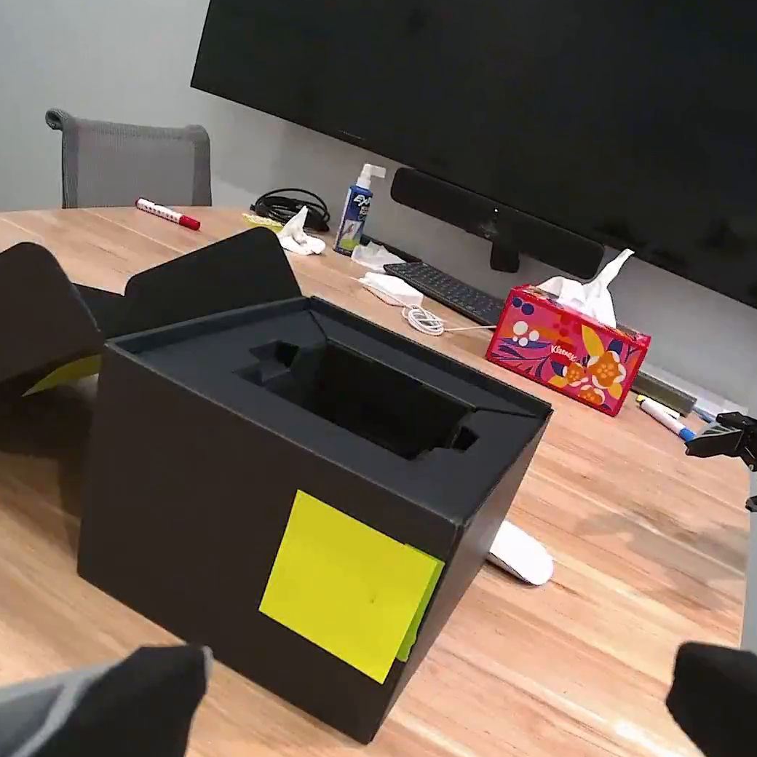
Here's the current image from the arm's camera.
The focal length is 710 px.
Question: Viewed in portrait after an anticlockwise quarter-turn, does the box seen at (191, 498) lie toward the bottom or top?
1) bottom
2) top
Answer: 1

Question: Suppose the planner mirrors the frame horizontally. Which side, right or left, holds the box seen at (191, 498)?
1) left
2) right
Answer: 2

